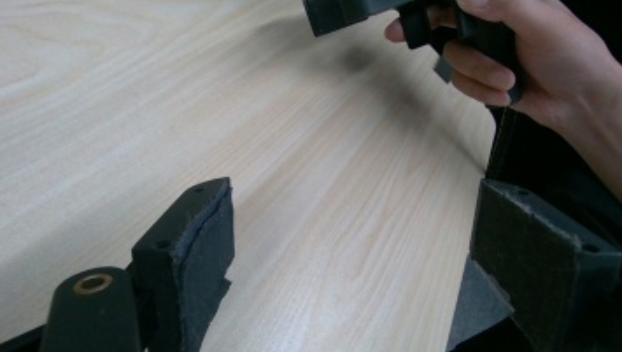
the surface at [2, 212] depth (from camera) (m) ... 0.126
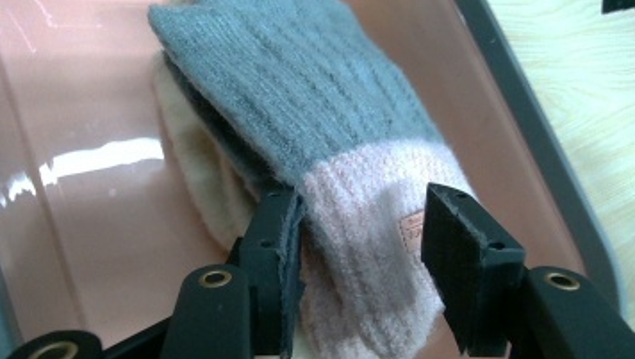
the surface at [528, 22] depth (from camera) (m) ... 0.381
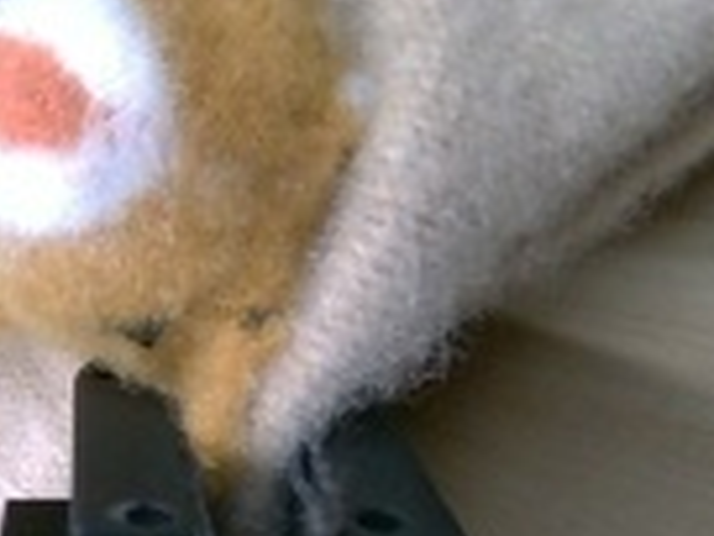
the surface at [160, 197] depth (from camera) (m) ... 0.100
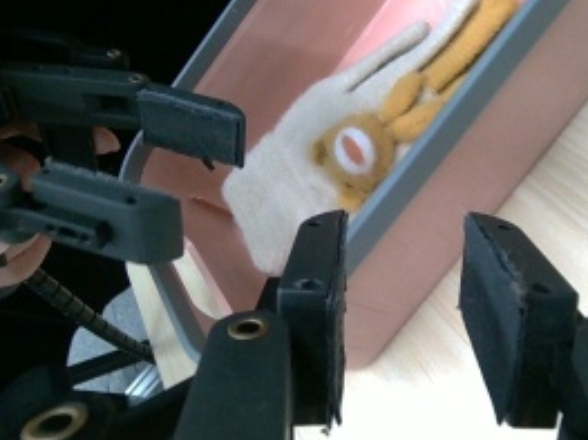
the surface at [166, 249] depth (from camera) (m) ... 0.147
